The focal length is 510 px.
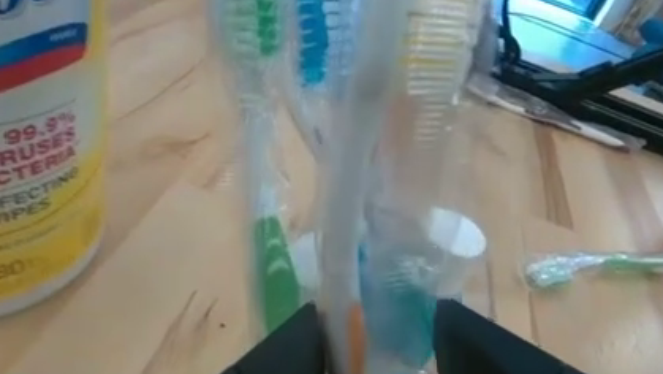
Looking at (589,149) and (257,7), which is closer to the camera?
(257,7)

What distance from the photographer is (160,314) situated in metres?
0.226

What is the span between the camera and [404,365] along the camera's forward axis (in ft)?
0.341

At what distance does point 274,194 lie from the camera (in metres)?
0.117

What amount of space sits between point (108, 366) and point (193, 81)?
24.8cm

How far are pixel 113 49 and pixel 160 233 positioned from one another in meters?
0.203

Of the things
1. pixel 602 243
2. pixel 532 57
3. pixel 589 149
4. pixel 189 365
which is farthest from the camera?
pixel 532 57

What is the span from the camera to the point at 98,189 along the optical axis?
0.719 feet

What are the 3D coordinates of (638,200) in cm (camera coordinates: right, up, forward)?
(27.4, -1.2, 45.1)

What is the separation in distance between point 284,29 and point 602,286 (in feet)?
1.033

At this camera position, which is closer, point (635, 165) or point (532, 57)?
point (635, 165)

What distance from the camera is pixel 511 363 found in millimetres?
73

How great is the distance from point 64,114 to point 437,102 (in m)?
0.136

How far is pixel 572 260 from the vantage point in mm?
345

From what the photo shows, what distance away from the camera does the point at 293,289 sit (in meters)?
0.116

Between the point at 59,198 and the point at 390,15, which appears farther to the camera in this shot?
the point at 59,198

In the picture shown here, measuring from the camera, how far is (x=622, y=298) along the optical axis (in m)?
0.331

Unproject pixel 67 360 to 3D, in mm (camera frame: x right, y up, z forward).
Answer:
(-104, -68, 197)

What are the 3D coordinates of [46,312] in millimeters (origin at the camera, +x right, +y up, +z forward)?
(-120, -53, 211)

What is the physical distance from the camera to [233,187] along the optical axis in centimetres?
31.0

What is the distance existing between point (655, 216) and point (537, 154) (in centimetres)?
11.3

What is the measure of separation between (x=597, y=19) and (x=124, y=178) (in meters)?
4.419

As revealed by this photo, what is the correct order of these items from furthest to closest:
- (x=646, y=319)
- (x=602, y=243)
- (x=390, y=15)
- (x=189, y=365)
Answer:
(x=602, y=243), (x=646, y=319), (x=189, y=365), (x=390, y=15)
